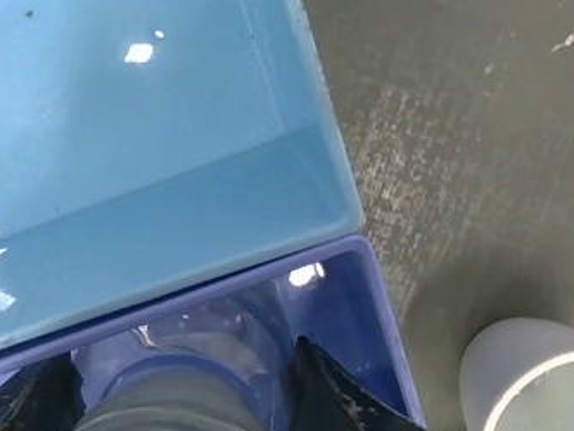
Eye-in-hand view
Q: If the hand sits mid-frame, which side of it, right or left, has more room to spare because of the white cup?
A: Left.
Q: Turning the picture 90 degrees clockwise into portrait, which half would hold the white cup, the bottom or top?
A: Bottom.
